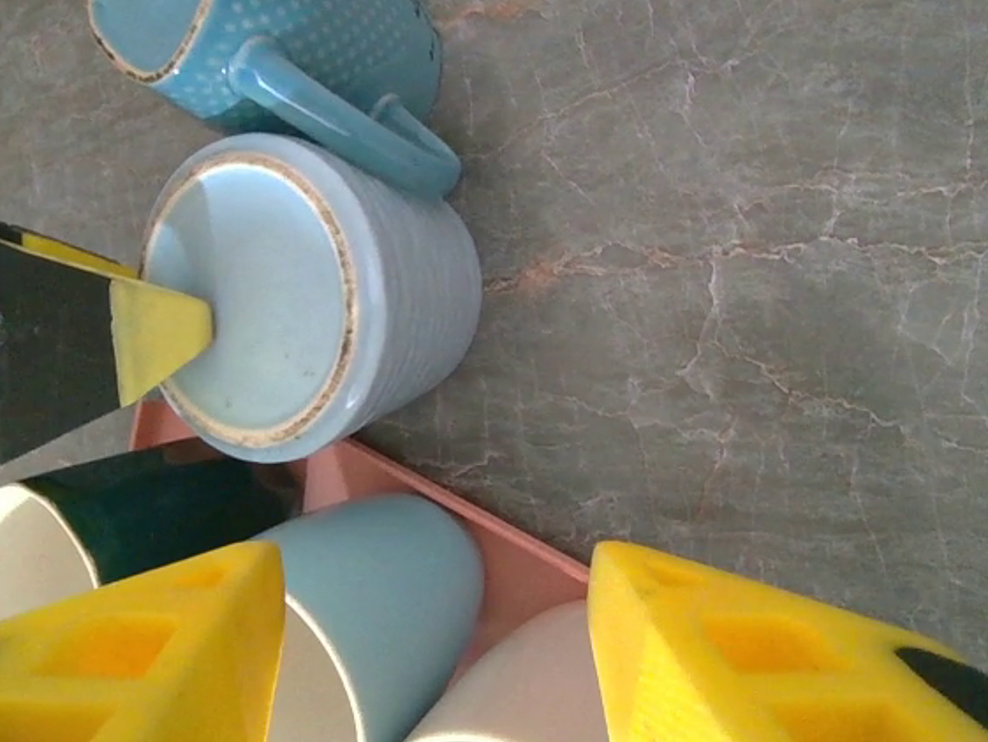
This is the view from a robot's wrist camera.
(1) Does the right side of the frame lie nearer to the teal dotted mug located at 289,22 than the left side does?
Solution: no
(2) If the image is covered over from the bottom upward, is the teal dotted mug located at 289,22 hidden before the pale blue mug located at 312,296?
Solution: no
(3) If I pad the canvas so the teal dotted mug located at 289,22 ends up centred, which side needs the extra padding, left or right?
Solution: left
